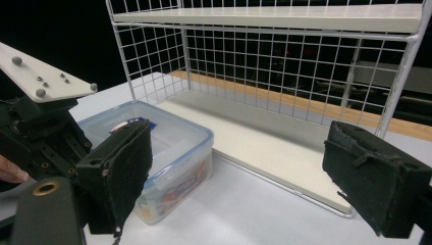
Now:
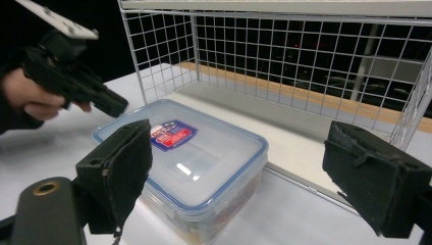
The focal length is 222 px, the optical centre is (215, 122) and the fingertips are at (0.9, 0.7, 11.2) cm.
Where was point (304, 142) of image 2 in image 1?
[289, 147]
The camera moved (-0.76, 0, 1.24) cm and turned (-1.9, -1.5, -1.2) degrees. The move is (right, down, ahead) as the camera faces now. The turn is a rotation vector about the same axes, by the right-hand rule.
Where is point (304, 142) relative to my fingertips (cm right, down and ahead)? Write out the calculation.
Match in image 1: (289, 147)
Lens distortion: small
With the camera's turn undone = (289, 147) rotated by (1.9, 1.5, 1.2) degrees = (295, 141)
Parallax in x = 295 - 304 = -9 px, too small to triangulate
Depth ~ 32.1 cm
Right of the camera = (x - centre x) * depth / focal length = (304 - 215) * 32.1 / 222 = 12.9 cm
Down from the camera = (y - centre y) * depth / focal length = (142 - 122) * 32.1 / 222 = 2.9 cm
Offset = (right, down, depth) - fingertips = (12.9, 2.9, 32.1) - (0.9, 0.7, 11.2) = (12.0, 2.2, 20.9) cm
Would the fingertips close on that exact spot? no
